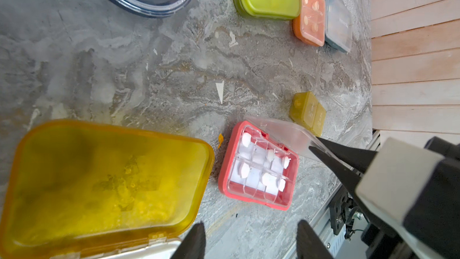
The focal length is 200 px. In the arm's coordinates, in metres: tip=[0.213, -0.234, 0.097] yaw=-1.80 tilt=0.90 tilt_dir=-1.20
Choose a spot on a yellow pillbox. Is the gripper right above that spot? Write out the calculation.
Yellow pillbox: pixel (105, 181)
Where the gripper would land: (176, 189)
Offset right in the picture ~ -0.043 m
Offset up in the picture ~ 0.015 m
Picture right, in the arm's axes = (cos(yaw), sin(yaw)) = (cos(-1.80), sin(-1.80)) = (-0.227, -0.974)
Picture up, in the arm's axes = (-sin(yaw), cos(yaw)) = (0.974, -0.227)
Move = offset right * picture right + offset up * picture up = -0.043 * (-0.227, -0.974) + 0.015 * (0.974, -0.227) = (0.024, 0.038) m
Goal = tip + move = (0.213, -0.234) + (0.024, 0.038) = (0.237, -0.196) m
Length of the move = sqrt(0.024**2 + 0.038**2) = 0.045 m
Lined up (within 0.02 m)? 0.045 >= 0.02, so no
